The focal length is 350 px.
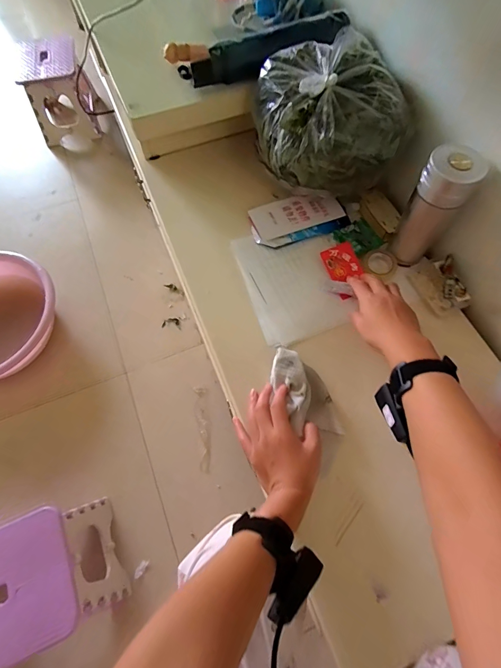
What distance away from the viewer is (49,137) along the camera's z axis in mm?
1153

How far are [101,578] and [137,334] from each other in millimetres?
507

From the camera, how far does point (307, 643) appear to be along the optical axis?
665 millimetres

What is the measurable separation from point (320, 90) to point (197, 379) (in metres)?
0.604

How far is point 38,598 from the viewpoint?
50.4 centimetres

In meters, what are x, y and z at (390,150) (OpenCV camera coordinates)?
(0.204, -0.269, 0.512)

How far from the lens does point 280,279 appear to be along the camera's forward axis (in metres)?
0.598

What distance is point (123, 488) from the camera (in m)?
0.758

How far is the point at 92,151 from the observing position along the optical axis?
1196mm

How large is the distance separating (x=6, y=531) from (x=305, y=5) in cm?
101.5

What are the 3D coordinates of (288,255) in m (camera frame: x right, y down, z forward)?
(0.066, -0.138, 0.615)

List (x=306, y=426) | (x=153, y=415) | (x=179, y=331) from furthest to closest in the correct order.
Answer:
(x=179, y=331), (x=153, y=415), (x=306, y=426)

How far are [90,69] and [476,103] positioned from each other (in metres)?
1.253

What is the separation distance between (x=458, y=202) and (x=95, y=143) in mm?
1184

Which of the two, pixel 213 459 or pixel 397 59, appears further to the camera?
pixel 213 459

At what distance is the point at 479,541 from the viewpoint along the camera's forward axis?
0.754ft

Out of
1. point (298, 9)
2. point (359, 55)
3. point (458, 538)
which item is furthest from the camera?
point (298, 9)

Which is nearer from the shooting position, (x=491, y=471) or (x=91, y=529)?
(x=491, y=471)

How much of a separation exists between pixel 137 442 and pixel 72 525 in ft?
0.707

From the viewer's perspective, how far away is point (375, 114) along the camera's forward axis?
495mm

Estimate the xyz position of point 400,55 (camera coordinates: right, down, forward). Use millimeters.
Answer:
(221, -411, 519)

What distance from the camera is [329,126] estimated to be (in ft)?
1.604

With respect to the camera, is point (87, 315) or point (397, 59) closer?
point (397, 59)
